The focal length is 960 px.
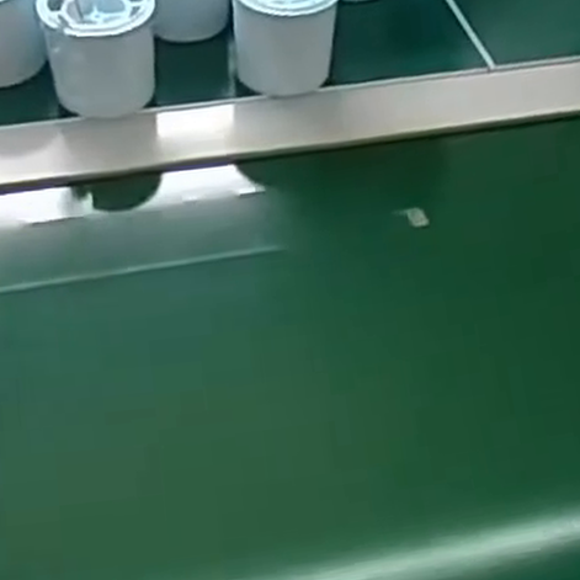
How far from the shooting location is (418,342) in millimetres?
757

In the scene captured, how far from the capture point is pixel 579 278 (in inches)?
27.51

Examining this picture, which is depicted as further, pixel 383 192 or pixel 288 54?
pixel 383 192

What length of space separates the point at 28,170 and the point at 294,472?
362 millimetres

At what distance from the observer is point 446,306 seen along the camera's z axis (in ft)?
2.45

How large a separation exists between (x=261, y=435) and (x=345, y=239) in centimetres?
17.0

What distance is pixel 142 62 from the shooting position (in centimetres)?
49.1

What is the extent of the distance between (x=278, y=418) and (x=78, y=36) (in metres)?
0.40

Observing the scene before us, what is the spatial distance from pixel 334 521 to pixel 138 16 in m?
0.45

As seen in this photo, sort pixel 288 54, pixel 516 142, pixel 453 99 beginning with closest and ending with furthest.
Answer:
pixel 288 54 → pixel 453 99 → pixel 516 142

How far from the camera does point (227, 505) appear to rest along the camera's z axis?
764 millimetres

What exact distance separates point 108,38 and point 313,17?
10.3 cm

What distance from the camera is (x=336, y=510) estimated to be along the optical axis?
764 millimetres

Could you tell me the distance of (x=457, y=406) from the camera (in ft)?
2.45

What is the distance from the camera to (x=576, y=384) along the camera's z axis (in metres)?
0.70

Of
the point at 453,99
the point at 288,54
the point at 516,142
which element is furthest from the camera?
the point at 516,142

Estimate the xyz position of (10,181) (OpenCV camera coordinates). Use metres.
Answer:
(-0.147, -0.057, 0.508)

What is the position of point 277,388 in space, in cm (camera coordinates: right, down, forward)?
(-1.0, 7.9, 77.2)

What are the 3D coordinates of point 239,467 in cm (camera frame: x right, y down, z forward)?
(-4.0, 14.2, 76.7)

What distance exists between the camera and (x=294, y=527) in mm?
766

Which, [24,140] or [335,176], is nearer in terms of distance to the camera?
[24,140]

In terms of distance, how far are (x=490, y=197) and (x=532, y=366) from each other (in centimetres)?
13.0

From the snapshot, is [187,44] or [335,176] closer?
[187,44]
